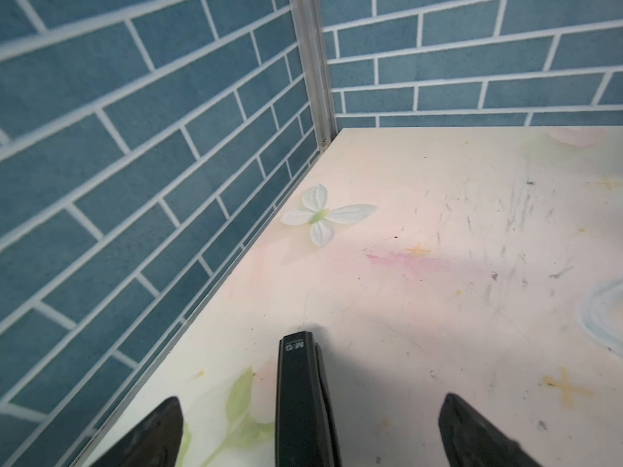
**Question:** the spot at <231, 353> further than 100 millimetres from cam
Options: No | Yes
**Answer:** Yes

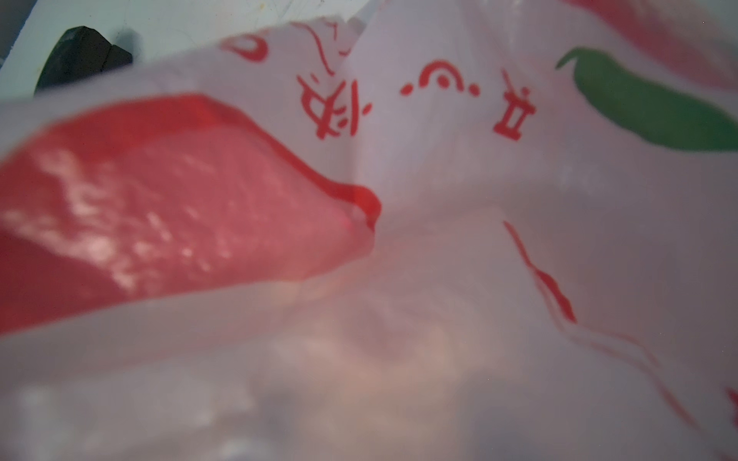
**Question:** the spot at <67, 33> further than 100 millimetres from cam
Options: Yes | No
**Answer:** Yes

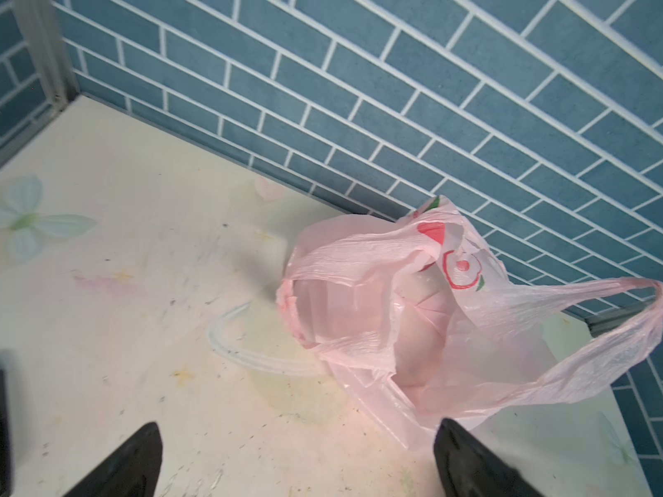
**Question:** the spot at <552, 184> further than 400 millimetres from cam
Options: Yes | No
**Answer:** Yes

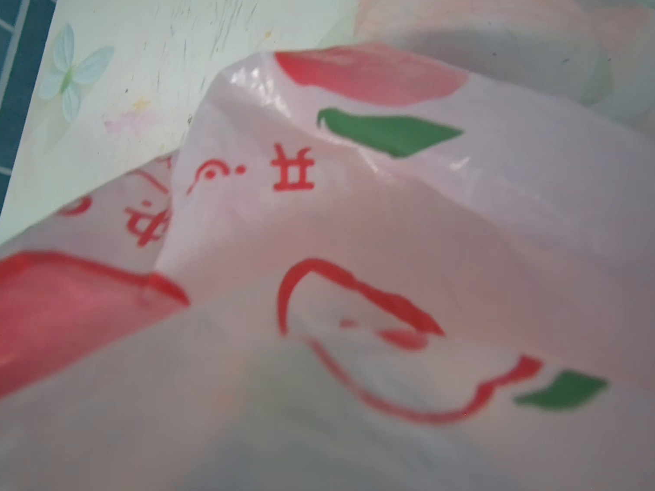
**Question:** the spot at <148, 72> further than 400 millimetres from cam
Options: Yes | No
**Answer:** No

